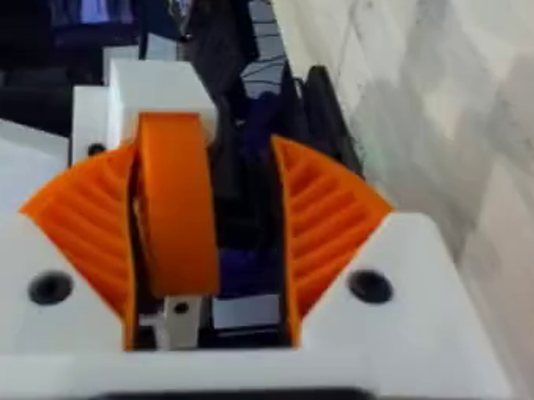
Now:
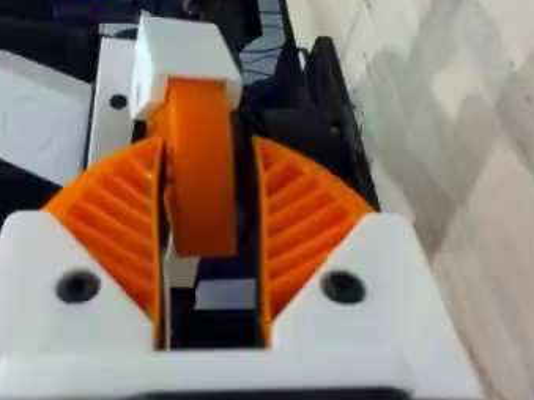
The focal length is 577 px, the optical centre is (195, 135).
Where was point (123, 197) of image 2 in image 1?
moved
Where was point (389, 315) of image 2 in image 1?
on the gripper
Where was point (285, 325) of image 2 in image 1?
on the gripper
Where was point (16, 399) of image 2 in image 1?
on the gripper
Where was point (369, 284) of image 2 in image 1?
on the gripper
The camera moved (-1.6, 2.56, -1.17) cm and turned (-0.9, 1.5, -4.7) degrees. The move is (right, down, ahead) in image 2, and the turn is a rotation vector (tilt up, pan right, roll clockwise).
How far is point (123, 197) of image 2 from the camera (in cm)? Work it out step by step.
Match in image 1: it moved, so can't triangulate
Depth by eye ≈ 15.0 cm
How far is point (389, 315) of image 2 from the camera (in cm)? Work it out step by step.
Match in image 1: it moves with the camera, so can't triangulate
Depth by eye ≈ 11.2 cm
